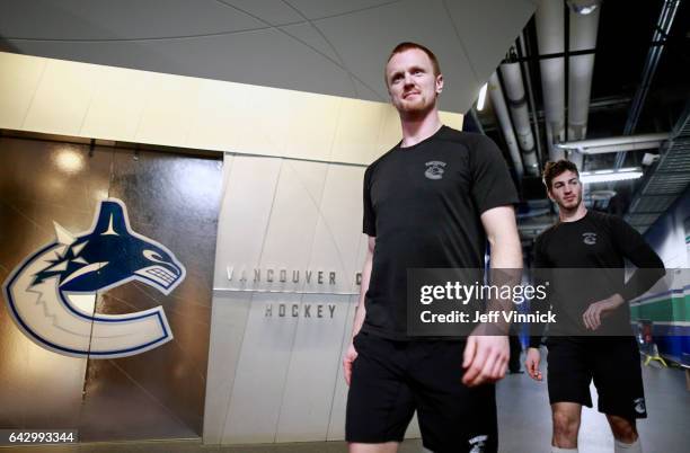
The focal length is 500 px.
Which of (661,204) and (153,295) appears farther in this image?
(661,204)

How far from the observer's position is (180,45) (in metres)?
3.20

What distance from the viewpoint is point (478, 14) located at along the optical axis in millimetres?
2953

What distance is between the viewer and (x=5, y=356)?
335cm

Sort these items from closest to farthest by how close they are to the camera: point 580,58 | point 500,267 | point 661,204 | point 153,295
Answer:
1. point 500,267
2. point 153,295
3. point 580,58
4. point 661,204

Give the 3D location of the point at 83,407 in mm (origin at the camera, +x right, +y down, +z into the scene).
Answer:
(-1797, 1246, 3412)

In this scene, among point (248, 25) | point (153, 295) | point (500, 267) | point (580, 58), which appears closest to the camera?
point (500, 267)

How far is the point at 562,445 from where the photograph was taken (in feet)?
6.82

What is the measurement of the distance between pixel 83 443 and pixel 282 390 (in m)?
1.37

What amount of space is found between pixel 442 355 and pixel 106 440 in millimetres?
3167

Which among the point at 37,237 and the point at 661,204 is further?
the point at 661,204

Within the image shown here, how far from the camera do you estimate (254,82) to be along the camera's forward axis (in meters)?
3.66

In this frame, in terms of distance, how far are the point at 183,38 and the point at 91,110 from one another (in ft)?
3.10

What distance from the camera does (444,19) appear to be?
3.01m

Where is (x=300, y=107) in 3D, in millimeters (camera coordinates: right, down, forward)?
(-348, -928, 3867)

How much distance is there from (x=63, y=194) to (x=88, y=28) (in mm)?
1204

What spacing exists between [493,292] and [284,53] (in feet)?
8.79

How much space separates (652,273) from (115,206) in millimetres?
3360

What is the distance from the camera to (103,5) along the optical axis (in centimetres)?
285

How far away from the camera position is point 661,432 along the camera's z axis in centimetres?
398

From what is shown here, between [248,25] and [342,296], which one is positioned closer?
[248,25]

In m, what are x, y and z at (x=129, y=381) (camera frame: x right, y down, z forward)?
(-1.52, 1.09, 3.49)

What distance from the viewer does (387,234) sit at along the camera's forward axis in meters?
1.25
